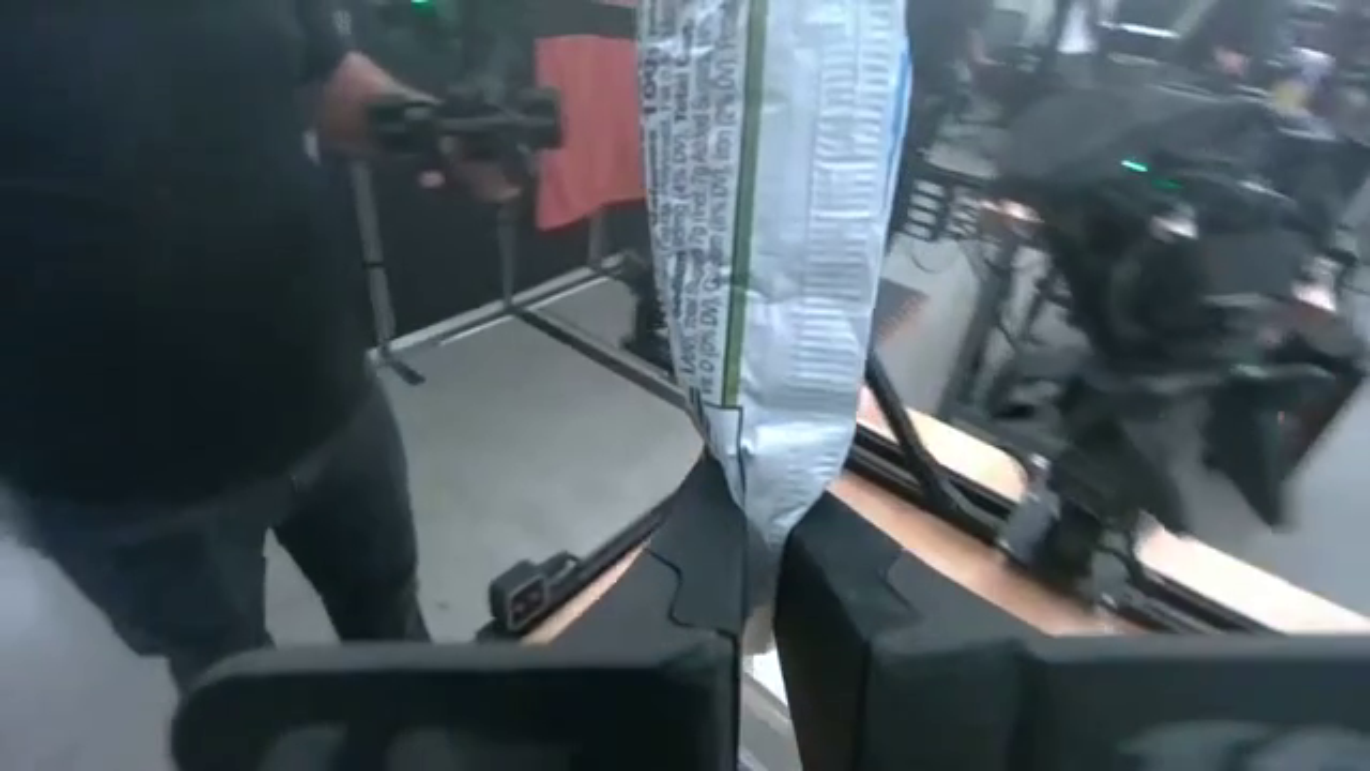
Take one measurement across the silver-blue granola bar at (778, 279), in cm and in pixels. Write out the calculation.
Real size ≈ 2.6 cm
Edges: (656, 279), (878, 279)
Size in the image = 878 - 656 = 222 px
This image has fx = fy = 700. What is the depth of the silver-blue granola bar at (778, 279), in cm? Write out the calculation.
Depth = focal length · real size / size in the image = 700 · 2.6 / 222 = 8.2 cm
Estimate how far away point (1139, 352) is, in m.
0.381
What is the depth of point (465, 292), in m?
2.734
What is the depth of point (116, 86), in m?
0.487
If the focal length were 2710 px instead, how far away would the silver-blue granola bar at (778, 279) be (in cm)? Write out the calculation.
Depth = focal length · real size / size in the image = 2710 · 2.6 / 222 = 31.7 cm
